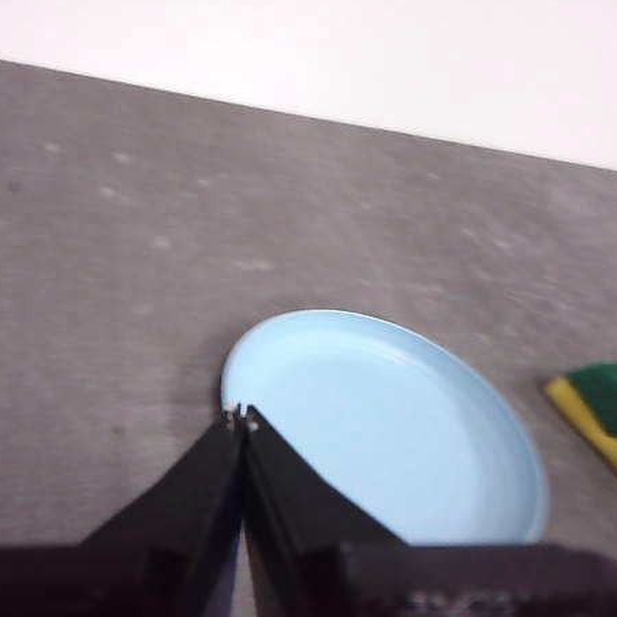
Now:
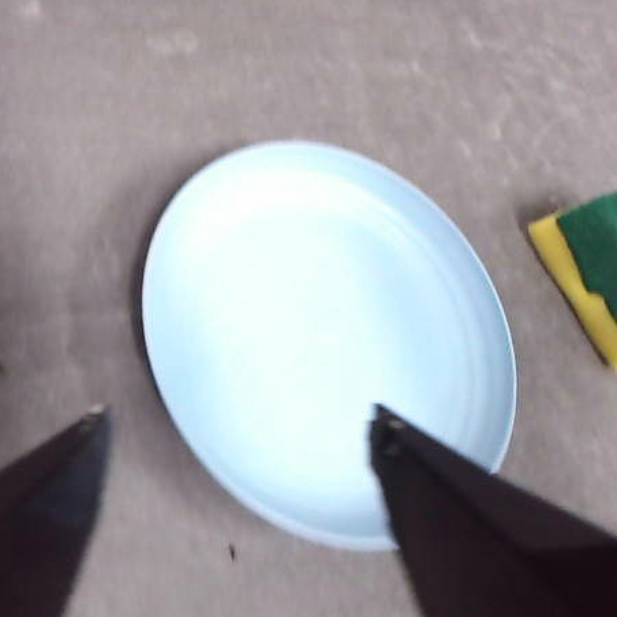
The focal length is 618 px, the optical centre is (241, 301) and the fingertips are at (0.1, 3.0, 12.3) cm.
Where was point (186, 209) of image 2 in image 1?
[257, 339]
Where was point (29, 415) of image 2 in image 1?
[133, 462]
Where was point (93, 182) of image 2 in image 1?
[193, 331]
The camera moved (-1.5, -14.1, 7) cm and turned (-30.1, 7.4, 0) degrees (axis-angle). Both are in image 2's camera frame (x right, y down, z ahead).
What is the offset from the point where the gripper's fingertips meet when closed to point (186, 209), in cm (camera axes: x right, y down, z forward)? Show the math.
Match in image 1: (257, 339)
Lens distortion: small
Without the rotation = (257, 339) rotated by (30.1, -7.4, 0) degrees = (172, -10)
Disparity in y = -10 - 209 = -219 px
Pixels from centre = -10 - 301 = -311 px
Depth = (focal length * move down - pixels from centre * move ahead) / disparity = (618 * (-14.1) - (-311) * 7) / (-219) = (-8713.8 - (-2177)) / (-219) = -6536.8 / (-219) = 29.8 cm
Right of the camera = (x - centre x) * depth / focal length = (186 - 241) * 29.8 / 618 = -2.7 cm
Down from the camera = (y - centre y) * depth / focal length = (209 - 301) * 29.8 / 618 = -4.4 cm
From the fingertips = (right, down, depth) - fingertips = (-2.7, -4.4, 29.8) - (0.1, 3.0, 12.3) = (-2.8, -7.4, 17.5) cm
Would the fingertips close on that exact spot? no
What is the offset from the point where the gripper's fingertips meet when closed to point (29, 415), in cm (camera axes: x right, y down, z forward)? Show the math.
Match in image 1: (133, 462)
Lens distortion: small
Without the rotation = (133, 462) rotated by (30.1, -7.4, 0) degrees = (46, 129)
Disparity in y = 129 - 415 = -286 px
Pixels from centre = 129 - 301 = -172 px
Depth = (focal length * move down - pixels from centre * move ahead) / disparity = (618 * (-14.1) - (-172) * 7) / (-286) = (-8713.8 - (-1204)) / (-286) = -7509.8 / (-286) = 26.3 cm
Right of the camera = (x - centre x) * depth / focal length = (29 - 241) * 26.3 / 618 = -9.0 cm
Down from the camera = (y - centre y) * depth / focal length = (415 - 301) * 26.3 / 618 = 4.9 cm
From the fingertips = (right, down, depth) - fingertips = (-9.0, 4.9, 26.3) - (0.1, 3.0, 12.3) = (-9.1, 1.9, 14.0) cm
Would the fingertips close on that exact spot? no
